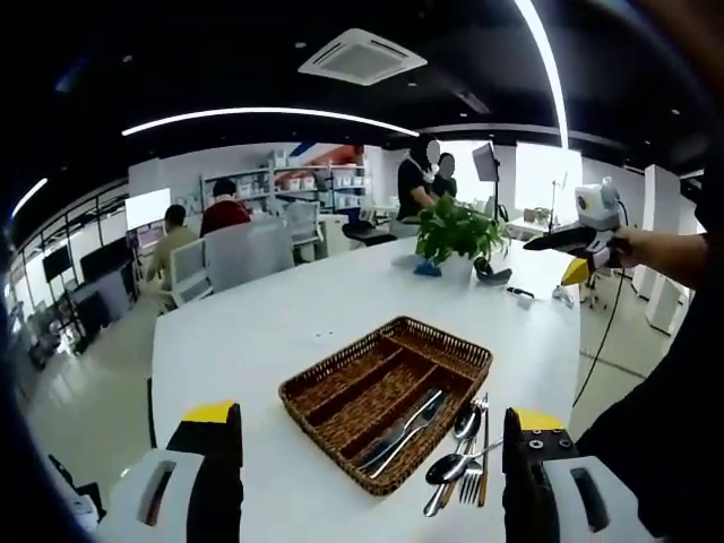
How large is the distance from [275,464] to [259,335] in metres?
0.393

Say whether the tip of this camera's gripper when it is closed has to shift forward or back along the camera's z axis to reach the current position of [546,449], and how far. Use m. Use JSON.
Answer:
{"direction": "back", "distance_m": 0.069}

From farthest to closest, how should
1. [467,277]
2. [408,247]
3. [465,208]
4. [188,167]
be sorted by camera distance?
1. [188,167]
2. [408,247]
3. [467,277]
4. [465,208]

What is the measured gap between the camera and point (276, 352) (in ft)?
1.761

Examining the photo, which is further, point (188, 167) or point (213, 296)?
point (188, 167)

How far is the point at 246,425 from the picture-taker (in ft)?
1.089

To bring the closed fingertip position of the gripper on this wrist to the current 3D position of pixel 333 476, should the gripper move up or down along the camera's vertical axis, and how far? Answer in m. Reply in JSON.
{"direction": "down", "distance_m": 0.215}

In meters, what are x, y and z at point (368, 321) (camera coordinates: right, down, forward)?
(-0.020, 0.082, 0.667)

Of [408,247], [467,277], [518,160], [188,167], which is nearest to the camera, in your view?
[467,277]

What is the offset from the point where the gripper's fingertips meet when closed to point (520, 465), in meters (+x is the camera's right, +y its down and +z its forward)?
(0.052, 0.009, -0.070)

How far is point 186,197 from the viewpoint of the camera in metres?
3.429

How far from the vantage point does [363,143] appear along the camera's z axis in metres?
5.672

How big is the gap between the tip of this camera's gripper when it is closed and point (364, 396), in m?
0.319

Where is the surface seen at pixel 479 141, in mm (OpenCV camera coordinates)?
(2463, -3578, 4441)

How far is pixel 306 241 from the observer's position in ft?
10.071

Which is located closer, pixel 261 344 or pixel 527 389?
pixel 527 389

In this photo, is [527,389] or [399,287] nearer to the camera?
[527,389]

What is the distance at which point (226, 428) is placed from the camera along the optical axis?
0.237 feet

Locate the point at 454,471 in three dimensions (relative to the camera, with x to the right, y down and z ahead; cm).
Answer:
(11.4, 25.7, 26.0)

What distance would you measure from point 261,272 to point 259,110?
11.423ft

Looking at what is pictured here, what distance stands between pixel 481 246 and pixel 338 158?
6.111 meters

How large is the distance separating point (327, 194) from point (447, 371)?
14.477ft

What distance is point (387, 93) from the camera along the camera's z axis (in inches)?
125.63

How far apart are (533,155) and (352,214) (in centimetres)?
459.6

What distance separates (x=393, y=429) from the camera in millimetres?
342

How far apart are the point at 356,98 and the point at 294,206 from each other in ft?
8.670

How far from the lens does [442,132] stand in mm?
4944
